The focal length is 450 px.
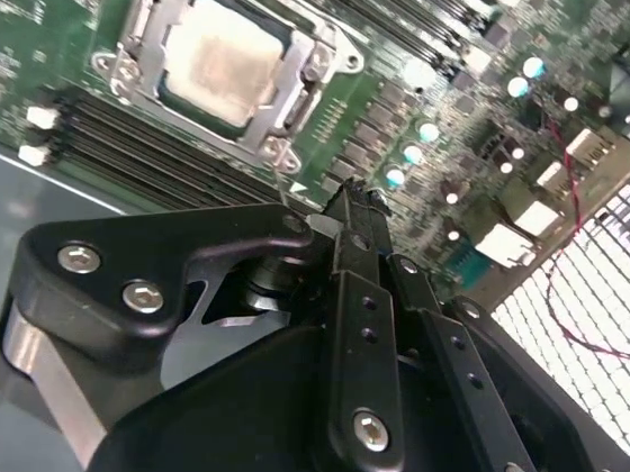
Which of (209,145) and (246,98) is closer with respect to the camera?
(246,98)

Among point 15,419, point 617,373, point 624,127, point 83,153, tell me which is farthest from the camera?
point 15,419

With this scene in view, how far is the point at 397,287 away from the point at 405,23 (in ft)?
0.40

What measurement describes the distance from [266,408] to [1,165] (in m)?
0.21

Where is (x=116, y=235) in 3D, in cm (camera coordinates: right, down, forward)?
(-3.5, 0.0, 7.9)

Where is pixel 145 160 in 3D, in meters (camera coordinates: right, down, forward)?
(-0.083, -0.037, 0.220)

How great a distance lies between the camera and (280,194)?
0.23 metres

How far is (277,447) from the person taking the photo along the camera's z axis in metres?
0.06

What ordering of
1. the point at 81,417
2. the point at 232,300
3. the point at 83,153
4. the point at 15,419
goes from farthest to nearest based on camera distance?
the point at 15,419 → the point at 83,153 → the point at 232,300 → the point at 81,417

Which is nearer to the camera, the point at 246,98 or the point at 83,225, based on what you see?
the point at 83,225

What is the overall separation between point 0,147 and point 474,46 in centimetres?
22.2

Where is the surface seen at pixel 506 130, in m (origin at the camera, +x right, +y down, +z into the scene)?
(0.089, -0.049, 0.204)

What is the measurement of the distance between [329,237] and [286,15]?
0.353ft

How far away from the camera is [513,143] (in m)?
0.20

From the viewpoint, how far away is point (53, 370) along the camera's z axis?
68 mm

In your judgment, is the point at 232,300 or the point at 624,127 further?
the point at 624,127

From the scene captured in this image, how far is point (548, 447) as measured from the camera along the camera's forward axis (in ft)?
0.29

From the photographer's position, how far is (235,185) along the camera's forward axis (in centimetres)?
22.6

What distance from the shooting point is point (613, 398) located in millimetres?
144

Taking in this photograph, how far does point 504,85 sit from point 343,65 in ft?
0.23

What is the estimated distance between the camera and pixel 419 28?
18.1 cm

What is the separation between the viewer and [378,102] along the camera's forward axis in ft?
0.65

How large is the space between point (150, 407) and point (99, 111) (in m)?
0.18
